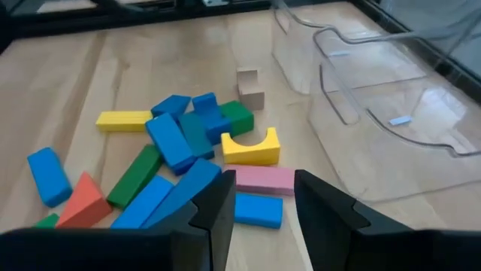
[request] lateral offset of the yellow arch from the gripper fingers (m)?
[reply] Approximately 0.004 metres to the left.
[request] Project the fingertip-to-yellow arch vector onto the approach axis: how long is it (m)?
[reply] Looks like 0.138 metres.
